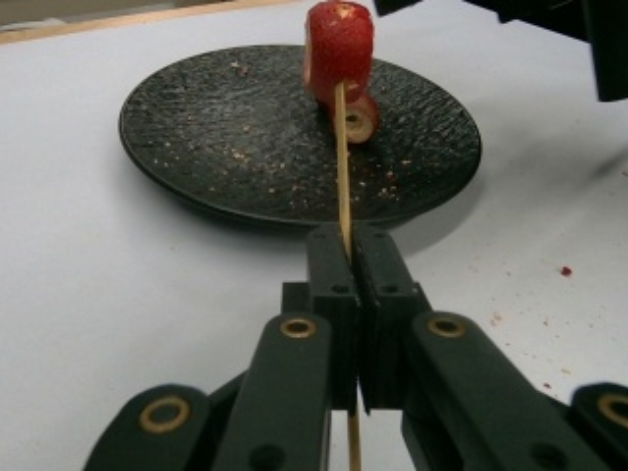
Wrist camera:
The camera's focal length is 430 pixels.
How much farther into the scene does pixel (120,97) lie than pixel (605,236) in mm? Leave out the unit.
62

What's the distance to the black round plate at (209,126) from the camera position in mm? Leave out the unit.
256

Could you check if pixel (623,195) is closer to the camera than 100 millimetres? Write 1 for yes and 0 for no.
0

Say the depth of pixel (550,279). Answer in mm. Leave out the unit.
205

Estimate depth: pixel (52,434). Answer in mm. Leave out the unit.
131

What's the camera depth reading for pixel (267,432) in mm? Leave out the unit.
50

